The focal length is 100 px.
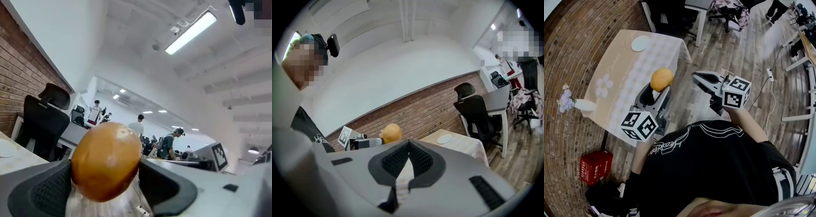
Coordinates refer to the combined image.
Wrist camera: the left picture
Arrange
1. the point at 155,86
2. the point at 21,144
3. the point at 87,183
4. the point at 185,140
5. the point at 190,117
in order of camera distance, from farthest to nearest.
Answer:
the point at 185,140
the point at 190,117
the point at 155,86
the point at 21,144
the point at 87,183

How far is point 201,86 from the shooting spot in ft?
12.295

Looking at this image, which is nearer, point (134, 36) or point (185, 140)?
point (134, 36)

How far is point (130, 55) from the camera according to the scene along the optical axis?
3131mm

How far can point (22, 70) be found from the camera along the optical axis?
22.82 inches

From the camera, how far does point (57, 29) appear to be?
26.61 inches

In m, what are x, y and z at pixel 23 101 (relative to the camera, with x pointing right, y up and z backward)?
(-1.206, 0.086, -0.730)

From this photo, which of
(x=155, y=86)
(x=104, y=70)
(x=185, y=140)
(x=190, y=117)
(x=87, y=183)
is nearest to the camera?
(x=87, y=183)

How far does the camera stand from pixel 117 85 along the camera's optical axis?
2.990 meters

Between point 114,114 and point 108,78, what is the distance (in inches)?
127.05

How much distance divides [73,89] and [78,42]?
1.128 meters

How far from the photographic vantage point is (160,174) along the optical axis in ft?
0.226

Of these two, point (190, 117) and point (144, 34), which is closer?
point (144, 34)

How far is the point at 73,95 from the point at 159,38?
2.506 m

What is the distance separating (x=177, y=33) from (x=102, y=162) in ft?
8.696

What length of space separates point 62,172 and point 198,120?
4825 millimetres

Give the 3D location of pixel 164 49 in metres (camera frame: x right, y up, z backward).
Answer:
(0.800, 1.527, -2.647)

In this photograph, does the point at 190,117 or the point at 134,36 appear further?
the point at 190,117

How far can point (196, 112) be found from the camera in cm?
408.2

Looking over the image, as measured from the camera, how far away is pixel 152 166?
0.080m

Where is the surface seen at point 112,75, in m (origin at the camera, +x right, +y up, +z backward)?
(-0.640, 0.959, -2.895)

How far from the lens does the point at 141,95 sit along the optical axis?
10.570 ft
